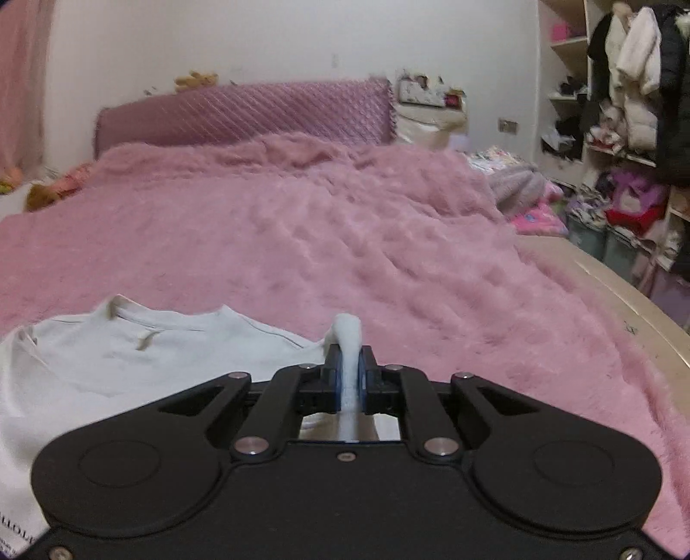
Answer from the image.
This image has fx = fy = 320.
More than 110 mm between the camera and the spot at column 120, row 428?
nope
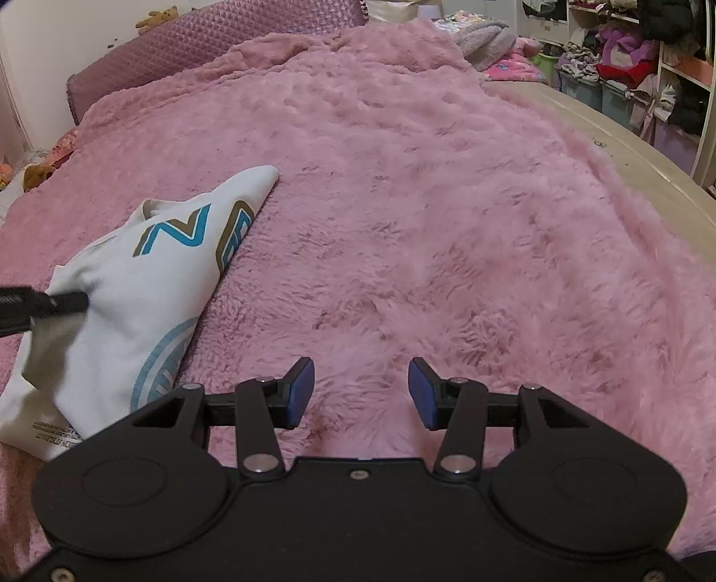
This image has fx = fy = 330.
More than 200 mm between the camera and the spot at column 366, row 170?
yep
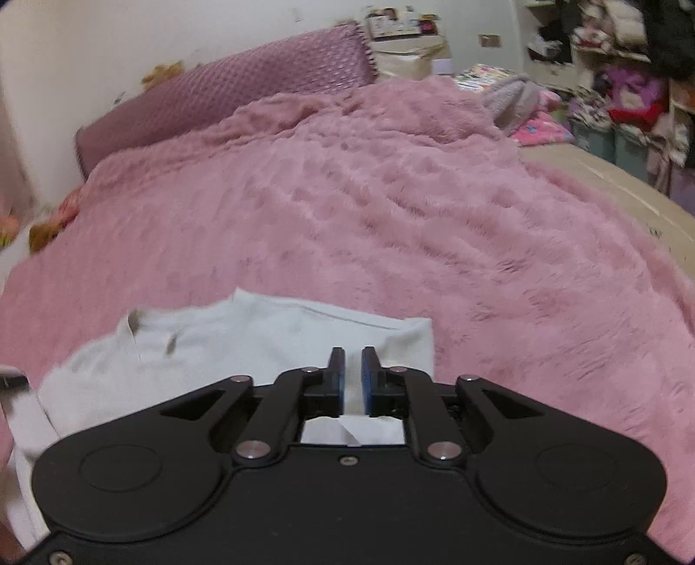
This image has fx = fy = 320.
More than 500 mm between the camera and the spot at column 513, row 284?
nope
